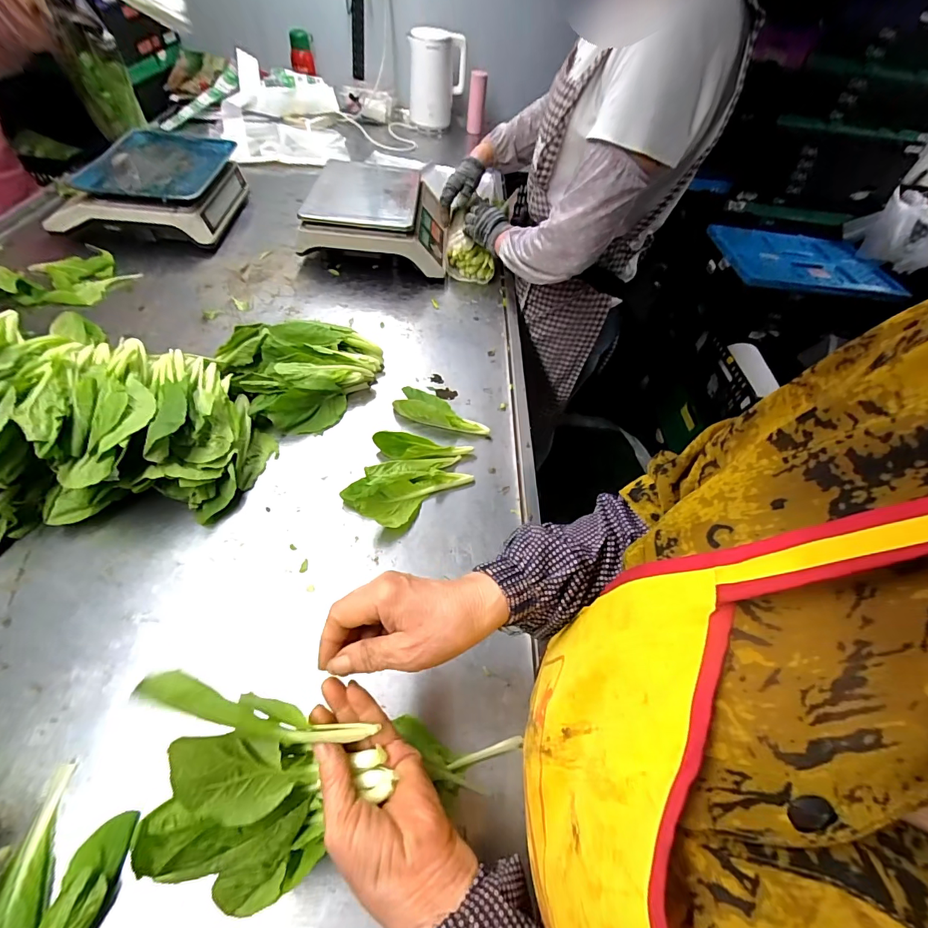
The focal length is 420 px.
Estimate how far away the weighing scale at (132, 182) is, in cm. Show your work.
Endpoints: (69, 176), (248, 197)
True span ~ 42.7 cm
Apparent span = sqrt((248 - 69)**2 + (197 - 176)**2) = 180 px
Distance from the camera = focal length * true span / apparent span = 420 * 42.7 / 180 = 99.6 cm
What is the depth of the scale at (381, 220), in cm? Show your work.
Endpoints: (297, 234), (447, 234)
True span ~ 35.3 cm
Apparent span = 447 - 297 = 150 px
Distance from the camera = focal length * true span / apparent span = 420 * 35.3 / 150 = 98.8 cm
